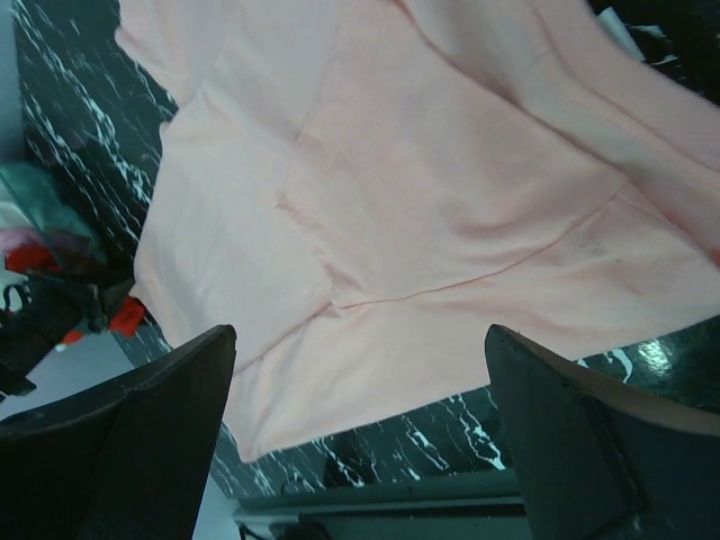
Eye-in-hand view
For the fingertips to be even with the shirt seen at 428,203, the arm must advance 11.9 cm.
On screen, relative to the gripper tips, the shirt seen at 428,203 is higher.
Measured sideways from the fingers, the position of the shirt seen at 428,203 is 4.0 cm to the right.
